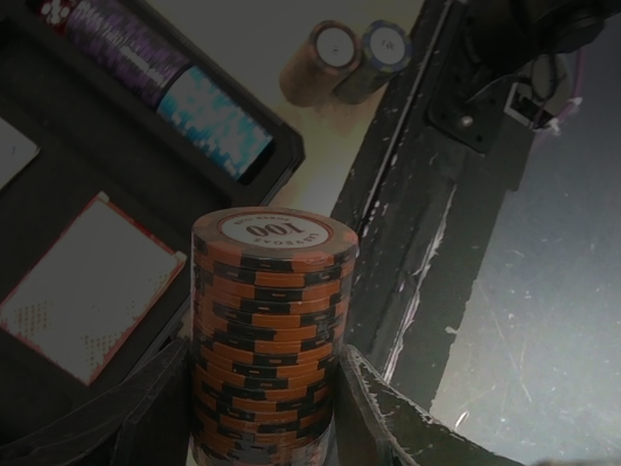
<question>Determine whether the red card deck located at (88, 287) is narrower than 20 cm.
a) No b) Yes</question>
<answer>b)</answer>
